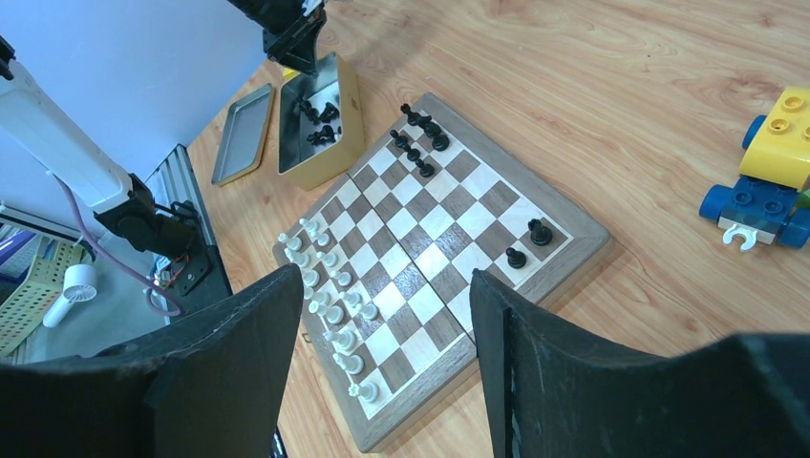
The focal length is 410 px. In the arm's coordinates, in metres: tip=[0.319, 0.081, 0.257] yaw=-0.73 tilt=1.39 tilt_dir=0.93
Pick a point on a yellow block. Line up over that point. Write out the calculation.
Yellow block: pixel (778, 155)
Spot straight below the gripper: (535, 371)
Offset right in the image ≈ 0.177 m
Offset up in the image ≈ 0.095 m
Image right, in the arm's axes = (cos(yaw), sin(yaw)) = (cos(-0.73), sin(-0.73)) = (0.745, -0.667)
Image up, in the arm's axes = (-sin(yaw), cos(yaw)) = (0.667, 0.745)
Move = offset right × image right + offset up × image up = 0.177 × (0.745, -0.667) + 0.095 × (0.667, 0.745) = (0.195, -0.047) m
Target = tip + move = (0.319, 0.081) + (0.195, -0.047) = (0.514, 0.034) m
Distance to move = √(0.195² + (-0.047)²) = 0.201 m
Lined up before moving (within 0.02 m)? 0.201 ≥ 0.02, so no
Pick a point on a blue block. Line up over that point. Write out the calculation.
Blue block: pixel (760, 202)
Spot straight below the gripper: (535, 371)
Offset right in the image ≈ 0.171 m
Offset up in the image ≈ 0.085 m
Image right, in the arm's axes = (cos(yaw), sin(yaw)) = (cos(-0.73), sin(-0.73)) = (0.745, -0.667)
Image up, in the arm's axes = (-sin(yaw), cos(yaw)) = (0.667, 0.745)
Move = offset right × image right + offset up × image up = 0.171 × (0.745, -0.667) + 0.085 × (0.667, 0.745) = (0.184, -0.051) m
Target = tip + move = (0.319, 0.081) + (0.184, -0.051) = (0.503, 0.030) m
Distance to move = √(0.184² + (-0.051)²) = 0.191 m
Lined up before moving (within 0.02 m)? 0.191 ≥ 0.02, so no
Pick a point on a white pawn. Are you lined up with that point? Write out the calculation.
White pawn: pixel (367, 390)
Spot straight below the gripper: (535, 371)
Offset right in the image ≈ -0.146 m
Offset up in the image ≈ -0.010 m
Image right, in the arm's axes = (cos(yaw), sin(yaw)) = (cos(-0.73), sin(-0.73)) = (0.745, -0.667)
Image up, in the arm's axes = (-sin(yaw), cos(yaw)) = (0.667, 0.745)
Move = offset right × image right + offset up × image up = -0.146 × (0.745, -0.667) + (-0.010) × (0.667, 0.745) = (-0.115, 0.090) m
Target = tip + move = (0.319, 0.081) + (-0.115, 0.090) = (0.204, 0.171) m
Distance to move = √((-0.115)² + 0.090²) = 0.146 m
Lined up (within 0.02 m)? 0.146 ≥ 0.02, so no
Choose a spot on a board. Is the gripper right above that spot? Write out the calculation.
Board: pixel (417, 229)
Spot straight below the gripper: (535, 371)
Offset right in the image ≈ -0.094 m
Offset up in the image ≈ 0.147 m
Image right, in the arm's axes = (cos(yaw), sin(yaw)) = (cos(-0.73), sin(-0.73)) = (0.745, -0.667)
Image up, in the arm's axes = (-sin(yaw), cos(yaw)) = (0.667, 0.745)
Move = offset right × image right + offset up × image up = -0.094 × (0.745, -0.667) + 0.147 × (0.667, 0.745) = (0.028, 0.172) m
Target = tip + move = (0.319, 0.081) + (0.028, 0.172) = (0.347, 0.253) m
Distance to move = √(0.028² + 0.172²) = 0.174 m
Lined up (within 0.02 m)? 0.174 ≥ 0.02, so no
